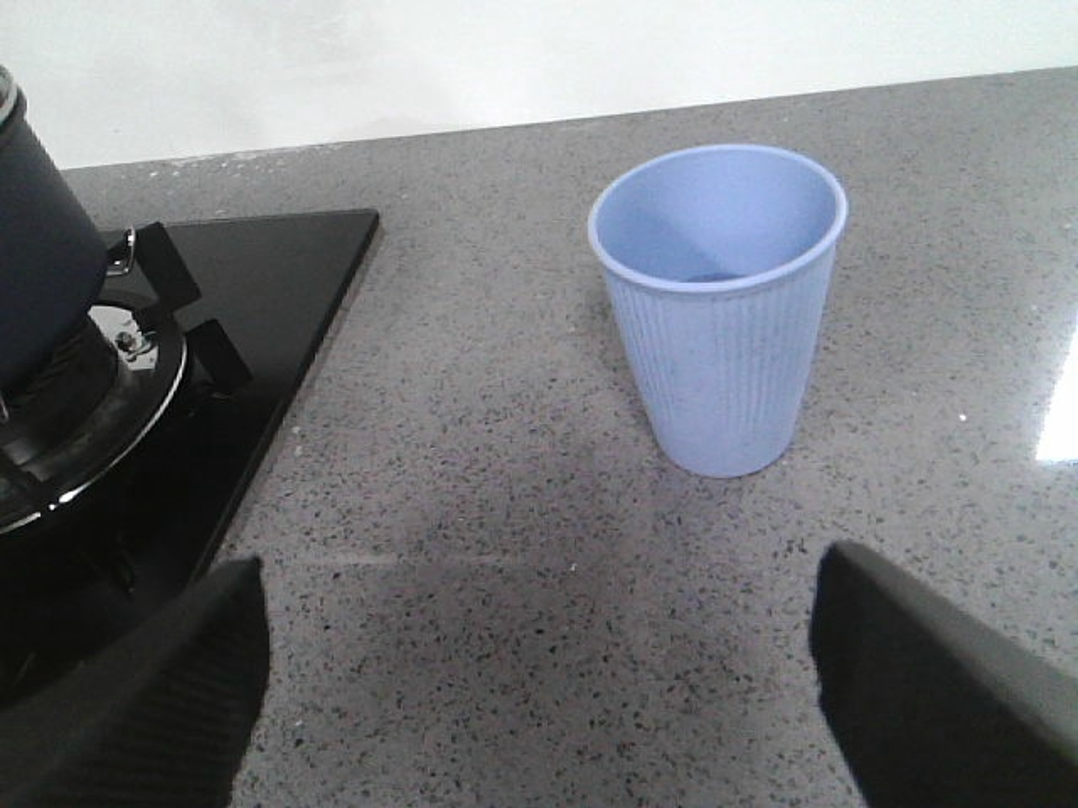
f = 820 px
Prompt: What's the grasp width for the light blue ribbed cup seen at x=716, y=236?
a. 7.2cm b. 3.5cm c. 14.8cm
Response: a. 7.2cm

